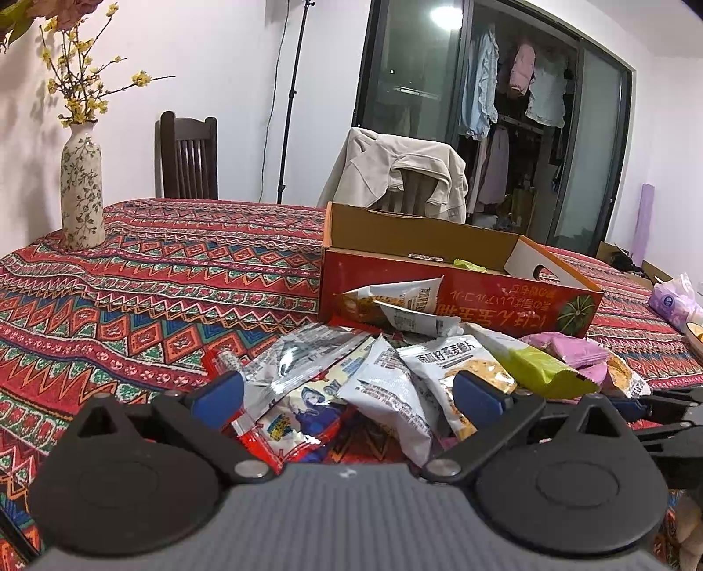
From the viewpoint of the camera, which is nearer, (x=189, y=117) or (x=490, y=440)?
(x=490, y=440)

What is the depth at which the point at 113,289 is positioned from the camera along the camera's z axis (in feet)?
0.96

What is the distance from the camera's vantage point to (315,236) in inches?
21.31

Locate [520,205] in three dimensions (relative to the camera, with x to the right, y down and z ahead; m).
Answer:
(2.126, -1.080, 3.590)

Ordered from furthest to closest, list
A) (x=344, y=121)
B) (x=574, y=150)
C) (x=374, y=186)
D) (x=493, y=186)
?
(x=493, y=186), (x=574, y=150), (x=344, y=121), (x=374, y=186)

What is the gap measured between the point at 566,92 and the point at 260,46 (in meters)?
2.83

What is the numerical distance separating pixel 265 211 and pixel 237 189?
3.082ft

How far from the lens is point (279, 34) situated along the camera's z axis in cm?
138.2

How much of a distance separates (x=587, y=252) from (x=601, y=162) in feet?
2.73

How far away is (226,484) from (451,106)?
90.49 inches

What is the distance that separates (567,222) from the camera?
2.28m

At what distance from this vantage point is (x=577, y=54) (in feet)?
5.20

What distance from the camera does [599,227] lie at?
221.3 cm

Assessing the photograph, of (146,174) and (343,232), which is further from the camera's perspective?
(146,174)

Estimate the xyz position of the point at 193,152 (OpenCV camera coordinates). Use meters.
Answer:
(-0.509, -0.461, 0.921)

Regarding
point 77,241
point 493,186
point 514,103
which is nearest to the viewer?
point 77,241

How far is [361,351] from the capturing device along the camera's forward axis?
214 mm

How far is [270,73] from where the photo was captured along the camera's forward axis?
1445 mm

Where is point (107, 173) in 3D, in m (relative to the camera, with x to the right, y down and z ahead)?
(-0.527, -0.262, 0.542)

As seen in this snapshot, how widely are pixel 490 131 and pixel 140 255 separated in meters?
3.47

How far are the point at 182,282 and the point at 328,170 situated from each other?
67.09 inches

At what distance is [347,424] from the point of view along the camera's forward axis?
176 millimetres

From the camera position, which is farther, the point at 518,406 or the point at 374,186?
the point at 374,186
